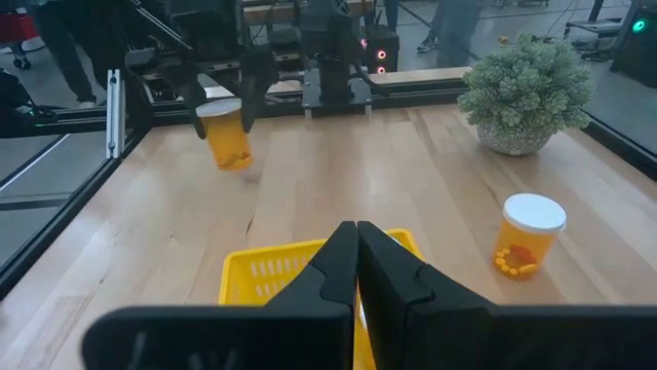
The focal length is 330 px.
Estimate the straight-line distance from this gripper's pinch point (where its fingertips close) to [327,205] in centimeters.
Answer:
27.9

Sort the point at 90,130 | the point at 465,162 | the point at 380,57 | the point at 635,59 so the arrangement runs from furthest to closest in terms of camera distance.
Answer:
the point at 635,59
the point at 380,57
the point at 90,130
the point at 465,162

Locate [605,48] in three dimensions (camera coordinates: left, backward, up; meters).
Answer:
(-2.747, -3.219, 1.322)

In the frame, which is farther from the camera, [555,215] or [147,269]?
[147,269]

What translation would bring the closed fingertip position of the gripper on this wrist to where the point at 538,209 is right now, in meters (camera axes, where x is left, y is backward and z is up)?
(-0.163, -0.160, -0.003)

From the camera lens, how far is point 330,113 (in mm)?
576

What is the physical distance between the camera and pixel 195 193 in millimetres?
424

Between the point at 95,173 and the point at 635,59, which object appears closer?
the point at 95,173

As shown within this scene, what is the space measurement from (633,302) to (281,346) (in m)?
0.351

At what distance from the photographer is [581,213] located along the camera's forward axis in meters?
0.349

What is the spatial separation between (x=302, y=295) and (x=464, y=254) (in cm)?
29.5

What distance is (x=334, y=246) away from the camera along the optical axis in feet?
0.271

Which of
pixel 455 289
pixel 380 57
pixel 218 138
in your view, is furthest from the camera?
pixel 380 57

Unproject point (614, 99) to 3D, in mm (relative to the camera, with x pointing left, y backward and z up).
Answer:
(-2214, -2511, 643)

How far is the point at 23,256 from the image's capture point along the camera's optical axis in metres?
0.343

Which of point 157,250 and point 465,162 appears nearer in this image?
point 157,250

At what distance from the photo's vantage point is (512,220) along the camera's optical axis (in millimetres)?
268

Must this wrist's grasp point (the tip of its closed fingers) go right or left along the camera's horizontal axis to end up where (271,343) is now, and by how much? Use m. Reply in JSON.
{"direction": "left", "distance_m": 0.016}

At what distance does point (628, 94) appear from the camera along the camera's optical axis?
8.415 ft

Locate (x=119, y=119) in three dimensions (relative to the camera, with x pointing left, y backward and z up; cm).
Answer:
(33.6, -52.6, 10.1)

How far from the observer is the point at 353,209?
1.249 feet

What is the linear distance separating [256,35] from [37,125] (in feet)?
1.633

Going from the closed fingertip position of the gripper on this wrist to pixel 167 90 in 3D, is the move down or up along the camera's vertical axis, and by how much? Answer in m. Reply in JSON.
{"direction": "up", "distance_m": 0.121}

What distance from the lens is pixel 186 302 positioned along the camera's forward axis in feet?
0.963

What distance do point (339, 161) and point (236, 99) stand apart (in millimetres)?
167

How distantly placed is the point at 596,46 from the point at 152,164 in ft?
13.985

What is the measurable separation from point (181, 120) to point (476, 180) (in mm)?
498
